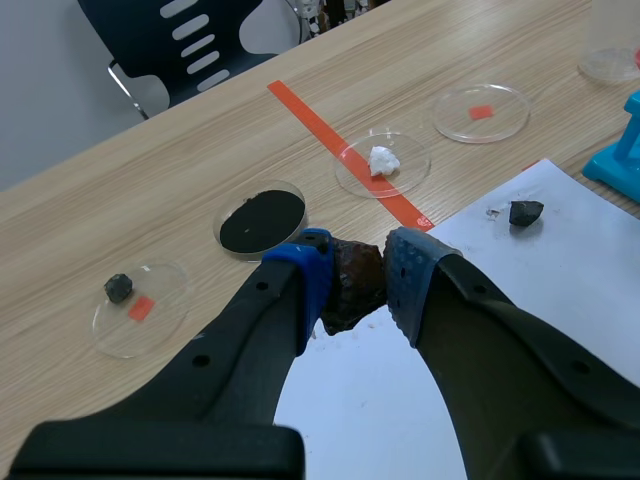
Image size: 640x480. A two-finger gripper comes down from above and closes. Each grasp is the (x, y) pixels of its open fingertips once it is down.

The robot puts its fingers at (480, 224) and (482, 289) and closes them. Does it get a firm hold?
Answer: No

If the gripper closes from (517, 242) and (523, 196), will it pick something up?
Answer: Yes

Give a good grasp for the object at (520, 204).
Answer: [[493, 212], [554, 225]]

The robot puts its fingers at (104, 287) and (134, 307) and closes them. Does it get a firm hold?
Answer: Yes

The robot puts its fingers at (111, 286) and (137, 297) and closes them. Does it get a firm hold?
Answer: Yes

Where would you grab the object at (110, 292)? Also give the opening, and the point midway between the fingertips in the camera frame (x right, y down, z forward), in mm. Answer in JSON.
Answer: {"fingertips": [[99, 289], [144, 302]], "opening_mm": 55, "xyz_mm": [-179, 43, 347]}

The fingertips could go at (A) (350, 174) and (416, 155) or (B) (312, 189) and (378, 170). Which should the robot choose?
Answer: A

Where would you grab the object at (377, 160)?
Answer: [[357, 167], [410, 159]]

